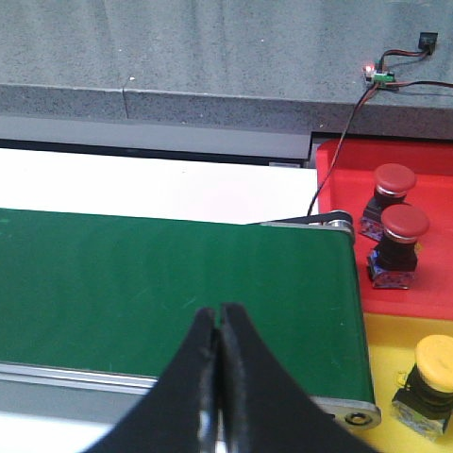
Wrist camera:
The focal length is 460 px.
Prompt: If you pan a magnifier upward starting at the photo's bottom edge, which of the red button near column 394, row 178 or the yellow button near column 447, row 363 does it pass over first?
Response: The yellow button.

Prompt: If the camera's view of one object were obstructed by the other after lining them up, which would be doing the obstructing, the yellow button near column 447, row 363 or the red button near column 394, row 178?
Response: The yellow button.

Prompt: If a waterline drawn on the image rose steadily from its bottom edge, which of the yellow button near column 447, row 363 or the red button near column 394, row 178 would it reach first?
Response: The yellow button.

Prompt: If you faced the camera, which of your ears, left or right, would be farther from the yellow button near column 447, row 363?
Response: Right.

